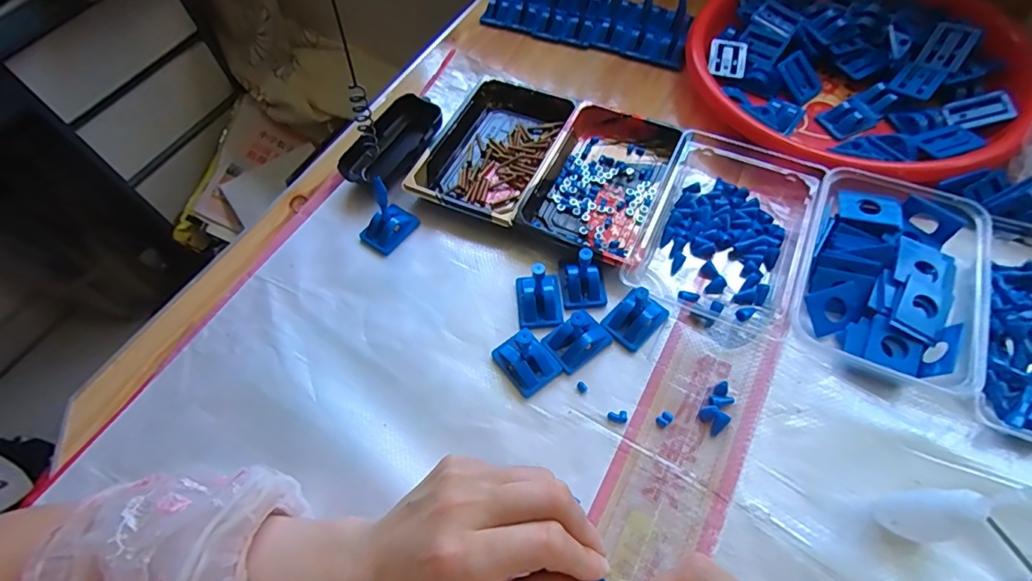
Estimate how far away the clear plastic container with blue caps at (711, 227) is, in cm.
40.3
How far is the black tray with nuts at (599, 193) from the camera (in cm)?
43.6
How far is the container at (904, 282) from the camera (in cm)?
36.8
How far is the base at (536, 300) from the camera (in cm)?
37.6
